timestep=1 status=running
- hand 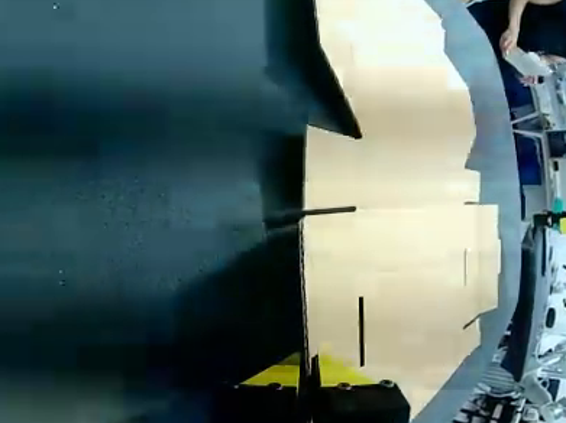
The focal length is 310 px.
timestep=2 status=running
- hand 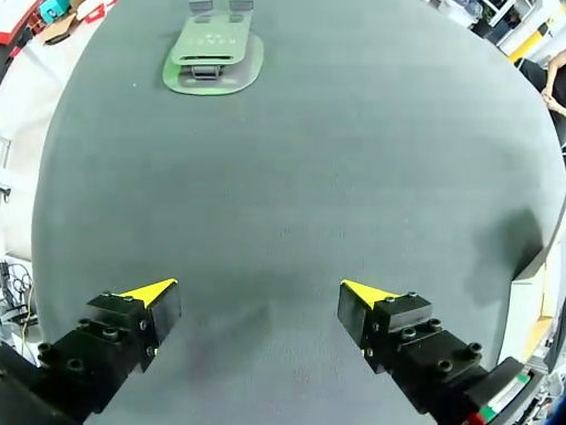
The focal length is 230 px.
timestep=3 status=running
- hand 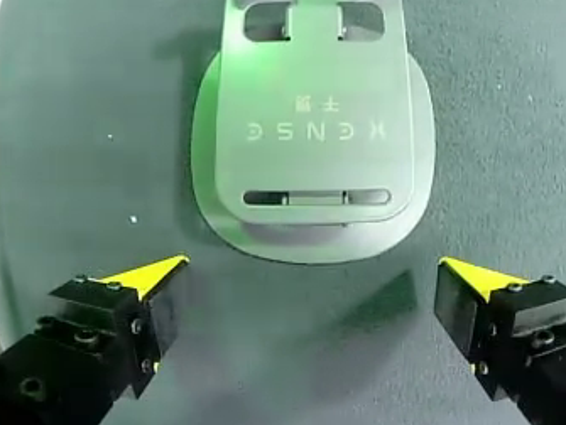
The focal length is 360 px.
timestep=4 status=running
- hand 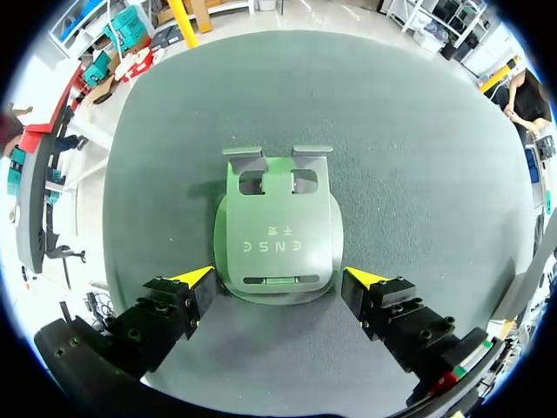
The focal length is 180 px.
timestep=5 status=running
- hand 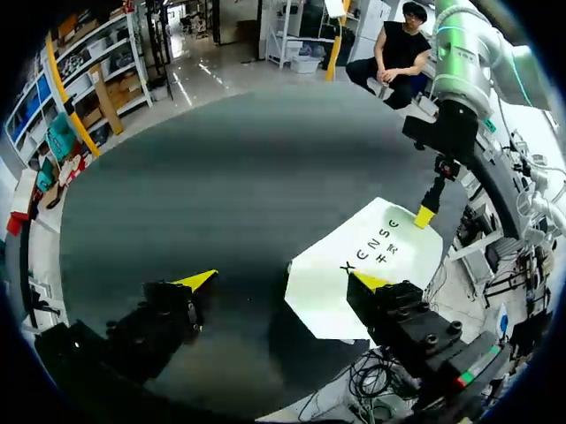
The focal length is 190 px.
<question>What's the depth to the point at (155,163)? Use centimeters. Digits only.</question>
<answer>33.2</answer>
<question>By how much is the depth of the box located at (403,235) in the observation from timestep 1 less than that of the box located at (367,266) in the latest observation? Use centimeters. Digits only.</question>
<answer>3.2</answer>
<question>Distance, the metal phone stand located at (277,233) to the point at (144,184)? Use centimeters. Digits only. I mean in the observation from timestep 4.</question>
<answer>11.6</answer>
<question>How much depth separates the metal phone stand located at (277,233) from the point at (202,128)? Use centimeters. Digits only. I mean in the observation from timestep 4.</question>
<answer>3.0</answer>
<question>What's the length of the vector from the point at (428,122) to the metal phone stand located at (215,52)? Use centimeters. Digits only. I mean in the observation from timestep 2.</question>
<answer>19.5</answer>
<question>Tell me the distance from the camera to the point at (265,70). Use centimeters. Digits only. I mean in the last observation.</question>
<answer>230.7</answer>
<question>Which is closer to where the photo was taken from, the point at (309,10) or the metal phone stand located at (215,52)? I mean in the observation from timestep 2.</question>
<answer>metal phone stand located at (215,52)</answer>
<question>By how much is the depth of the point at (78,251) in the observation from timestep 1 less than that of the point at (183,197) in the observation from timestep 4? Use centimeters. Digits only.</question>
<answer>3.7</answer>
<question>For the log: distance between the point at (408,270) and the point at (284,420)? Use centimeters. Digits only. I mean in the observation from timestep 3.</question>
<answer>7.9</answer>
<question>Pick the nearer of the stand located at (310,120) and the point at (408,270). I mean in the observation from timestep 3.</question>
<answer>stand located at (310,120)</answer>
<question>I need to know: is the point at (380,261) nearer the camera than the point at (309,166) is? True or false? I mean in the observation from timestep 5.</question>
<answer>True.</answer>
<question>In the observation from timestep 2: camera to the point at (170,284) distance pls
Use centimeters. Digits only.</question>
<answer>9.7</answer>
